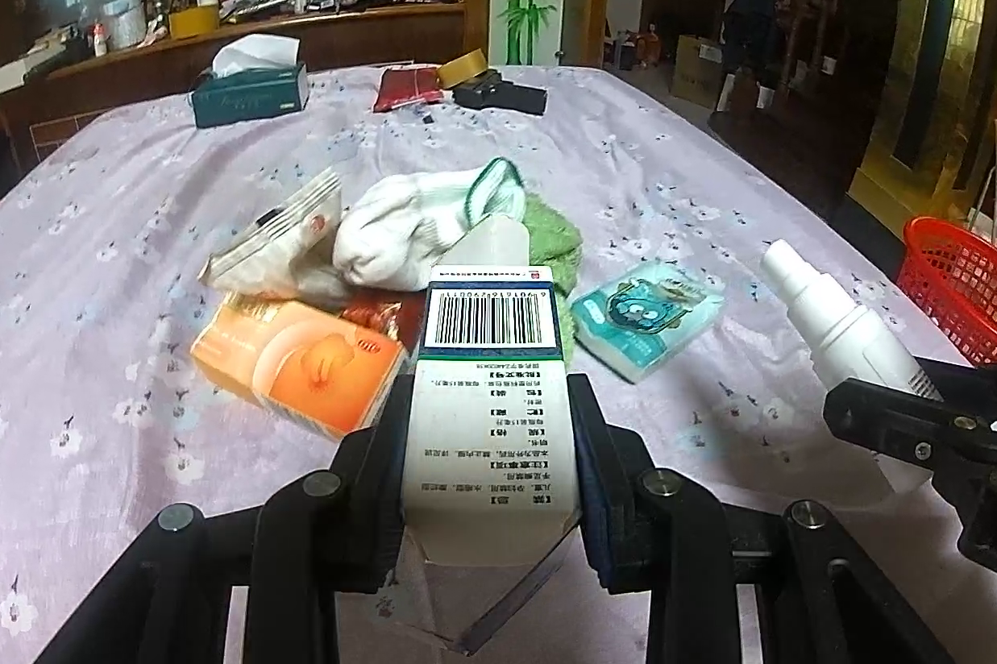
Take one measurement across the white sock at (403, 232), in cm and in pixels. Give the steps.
Actual span ~ 9.3 cm
Endpoints: (342, 276), (507, 160)
Span in pixels = sqrt((507 - 342)**2 + (276 - 160)**2) = 202 px
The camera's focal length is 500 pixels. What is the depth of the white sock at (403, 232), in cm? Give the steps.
Depth = focal length * actual span / span in pixels = 500 * 9.3 / 202 = 23.0 cm
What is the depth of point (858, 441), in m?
0.107
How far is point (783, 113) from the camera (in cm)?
261.3
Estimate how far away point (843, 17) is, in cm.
244.6
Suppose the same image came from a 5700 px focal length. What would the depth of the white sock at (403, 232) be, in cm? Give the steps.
Depth = focal length * actual span / span in pixels = 5700 * 9.3 / 202 = 262.4 cm
